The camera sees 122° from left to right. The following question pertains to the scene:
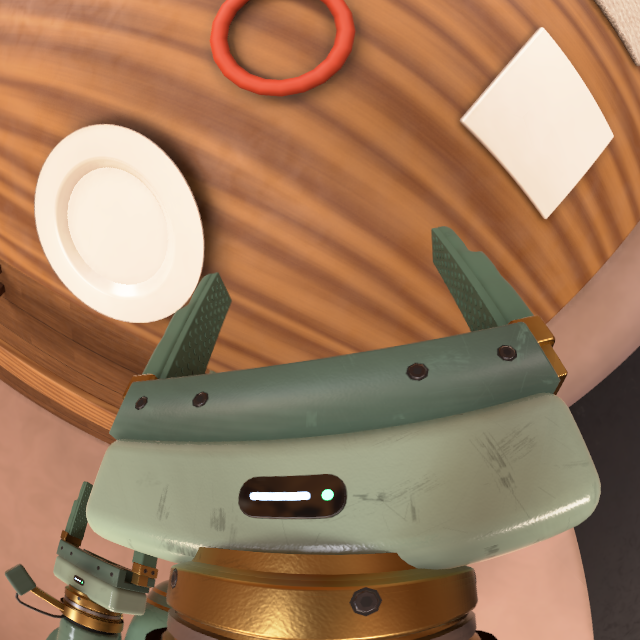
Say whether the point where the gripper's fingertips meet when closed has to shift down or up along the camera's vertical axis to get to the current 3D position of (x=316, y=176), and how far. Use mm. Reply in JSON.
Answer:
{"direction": "up", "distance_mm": 110}

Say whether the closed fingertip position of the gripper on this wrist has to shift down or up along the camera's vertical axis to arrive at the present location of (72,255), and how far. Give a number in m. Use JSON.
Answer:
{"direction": "up", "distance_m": 0.058}

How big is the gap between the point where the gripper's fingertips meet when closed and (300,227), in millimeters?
167

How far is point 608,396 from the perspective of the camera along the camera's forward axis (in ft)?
2.432

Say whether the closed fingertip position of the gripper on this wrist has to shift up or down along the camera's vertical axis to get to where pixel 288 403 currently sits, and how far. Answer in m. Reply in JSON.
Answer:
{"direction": "down", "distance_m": 0.045}

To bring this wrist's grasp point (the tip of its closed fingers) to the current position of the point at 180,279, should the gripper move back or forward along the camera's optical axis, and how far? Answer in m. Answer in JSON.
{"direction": "forward", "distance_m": 0.169}

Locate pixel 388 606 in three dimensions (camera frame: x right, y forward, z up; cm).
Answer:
(0.9, 2.5, -3.6)

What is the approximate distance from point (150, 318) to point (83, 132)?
0.248 meters

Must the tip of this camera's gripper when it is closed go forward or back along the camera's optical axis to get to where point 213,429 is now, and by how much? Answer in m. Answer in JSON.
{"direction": "back", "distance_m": 0.091}

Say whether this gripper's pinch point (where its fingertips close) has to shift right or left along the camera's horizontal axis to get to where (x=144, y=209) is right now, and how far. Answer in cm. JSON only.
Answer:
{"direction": "left", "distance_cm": 19.5}

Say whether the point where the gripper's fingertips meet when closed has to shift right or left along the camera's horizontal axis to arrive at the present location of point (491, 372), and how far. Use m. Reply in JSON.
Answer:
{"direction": "right", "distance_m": 0.033}

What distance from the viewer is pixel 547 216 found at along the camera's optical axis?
0.265 metres

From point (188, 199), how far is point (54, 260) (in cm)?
24.1

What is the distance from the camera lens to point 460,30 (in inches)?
6.27

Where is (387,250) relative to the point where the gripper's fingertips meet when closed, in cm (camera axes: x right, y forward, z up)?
(7.1, 16.6, 4.8)

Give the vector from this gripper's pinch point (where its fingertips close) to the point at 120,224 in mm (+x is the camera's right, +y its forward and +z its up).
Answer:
(-235, 135, 84)

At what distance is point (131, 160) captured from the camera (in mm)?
228

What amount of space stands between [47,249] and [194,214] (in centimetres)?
24.5

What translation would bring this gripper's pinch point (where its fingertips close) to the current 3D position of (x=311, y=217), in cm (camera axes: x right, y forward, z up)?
(-1.1, 14.3, 7.6)

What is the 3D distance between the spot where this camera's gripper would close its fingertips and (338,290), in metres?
0.202
